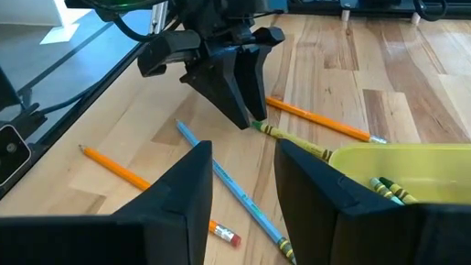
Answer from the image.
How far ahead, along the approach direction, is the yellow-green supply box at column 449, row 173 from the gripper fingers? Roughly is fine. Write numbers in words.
one hundred two millimetres

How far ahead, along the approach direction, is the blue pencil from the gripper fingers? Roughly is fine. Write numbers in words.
seventy-five millimetres

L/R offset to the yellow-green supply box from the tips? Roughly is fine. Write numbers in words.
right one hundred seventy-four millimetres

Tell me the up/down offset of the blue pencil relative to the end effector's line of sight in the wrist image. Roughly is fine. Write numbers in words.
down one hundred nine millimetres

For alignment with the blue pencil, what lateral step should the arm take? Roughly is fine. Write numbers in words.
right thirty-one millimetres

